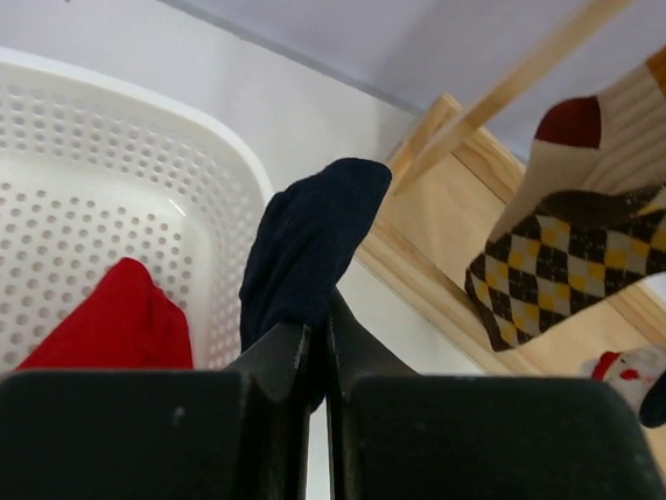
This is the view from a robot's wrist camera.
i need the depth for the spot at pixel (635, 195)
Close to 0.262 m.
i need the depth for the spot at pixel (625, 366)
Close to 0.288 m.
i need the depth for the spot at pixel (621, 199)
Close to 0.265 m.
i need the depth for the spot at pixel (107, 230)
Close to 0.323 m.
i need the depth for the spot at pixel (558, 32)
Close to 0.315 m.
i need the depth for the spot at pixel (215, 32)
Close to 0.456 m.
